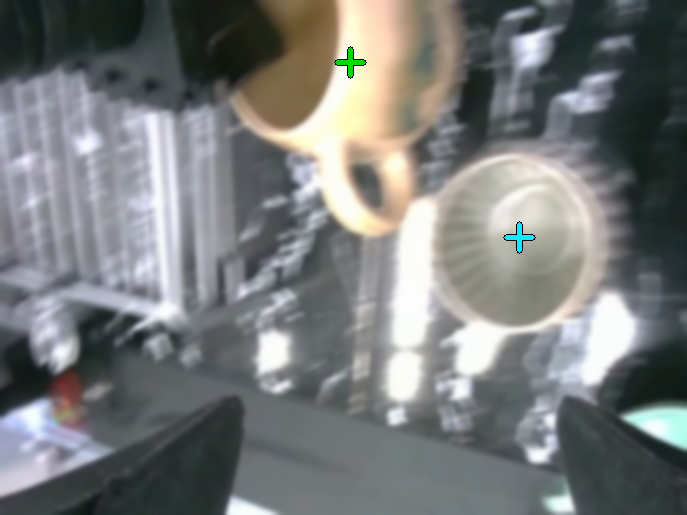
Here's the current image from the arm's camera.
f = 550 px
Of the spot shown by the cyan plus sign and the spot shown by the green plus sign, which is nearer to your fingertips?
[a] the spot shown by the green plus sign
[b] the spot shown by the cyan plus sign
a
